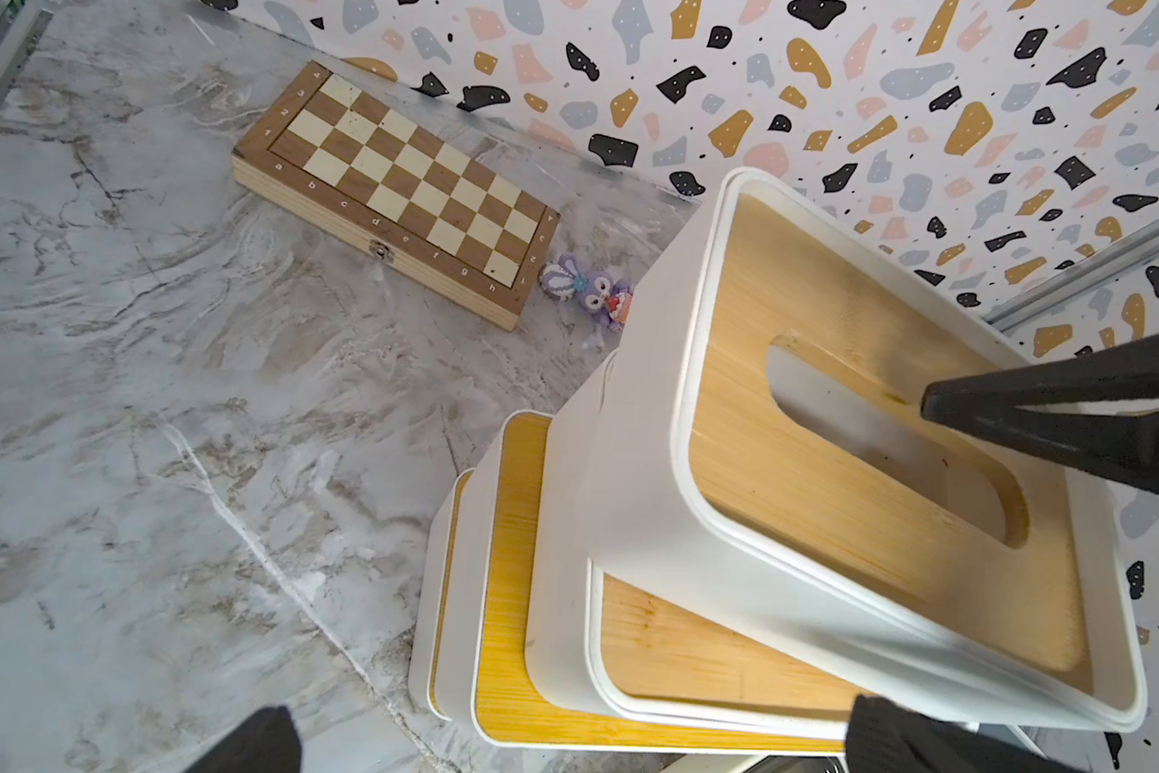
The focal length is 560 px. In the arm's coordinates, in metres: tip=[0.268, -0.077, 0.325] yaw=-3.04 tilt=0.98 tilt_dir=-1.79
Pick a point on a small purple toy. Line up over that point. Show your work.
Small purple toy: at (566, 278)
Going straight down, the gripper lands at: (370, 708)
Error right in the picture ≈ 0.120 m
Error up in the picture ≈ 0.328 m
Picture right, in the arm's axes = (cos(yaw), sin(yaw)) = (cos(-3.04), sin(-3.04)) = (-0.995, -0.101)
Picture up, in the arm's axes = (-sin(yaw), cos(yaw)) = (0.101, -0.995)
Move = error right · picture right + error up · picture up = 0.120 · (-0.995, -0.101) + 0.328 · (0.101, -0.995) = (-0.086, -0.338) m
Goal = tip + move = (0.268, -0.077) + (-0.086, -0.338) = (0.182, -0.415) m
Distance to move = √((-0.086)² + (-0.338)²) = 0.349 m
Already lined up (within 0.02 m)? 0.349 ≥ 0.02, so no
